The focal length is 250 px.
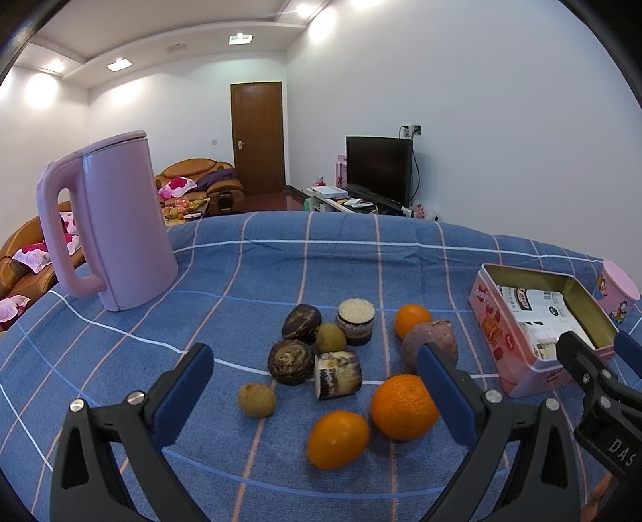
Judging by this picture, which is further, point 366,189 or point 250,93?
point 250,93

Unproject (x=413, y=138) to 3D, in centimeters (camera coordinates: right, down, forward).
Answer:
(67.7, -91.8, 137.8)

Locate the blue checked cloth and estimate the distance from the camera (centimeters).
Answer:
(240, 272), 30.8 centimeters

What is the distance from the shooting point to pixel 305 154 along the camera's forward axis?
3.247 meters

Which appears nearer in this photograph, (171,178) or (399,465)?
(399,465)

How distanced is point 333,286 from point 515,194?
116.6 cm

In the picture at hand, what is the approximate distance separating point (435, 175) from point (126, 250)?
1570mm

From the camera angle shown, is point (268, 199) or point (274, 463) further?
point (268, 199)

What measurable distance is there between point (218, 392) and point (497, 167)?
1381mm

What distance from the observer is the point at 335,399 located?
0.165 meters

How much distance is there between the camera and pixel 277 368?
173 millimetres

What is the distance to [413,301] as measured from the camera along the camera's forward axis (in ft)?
0.852

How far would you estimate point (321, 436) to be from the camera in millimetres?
119

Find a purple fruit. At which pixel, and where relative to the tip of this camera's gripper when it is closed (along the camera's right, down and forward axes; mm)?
(436, 335), offset (87, 8, 24)

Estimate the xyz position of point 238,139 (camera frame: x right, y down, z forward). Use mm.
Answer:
(-1260, -2275, 3543)

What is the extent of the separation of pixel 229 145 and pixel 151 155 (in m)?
1.361

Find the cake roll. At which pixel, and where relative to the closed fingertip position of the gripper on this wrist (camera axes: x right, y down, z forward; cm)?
[337, 374], offset (1.6, 3.2, 2.4)

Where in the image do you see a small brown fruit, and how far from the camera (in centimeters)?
(257,400), 14.5 centimeters

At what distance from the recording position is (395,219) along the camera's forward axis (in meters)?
0.315

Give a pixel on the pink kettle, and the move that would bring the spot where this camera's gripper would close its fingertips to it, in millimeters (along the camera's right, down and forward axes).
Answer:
(116,229), offset (-230, -88, 84)

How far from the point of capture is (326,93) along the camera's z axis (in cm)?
226.4

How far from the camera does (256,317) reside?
0.803 ft
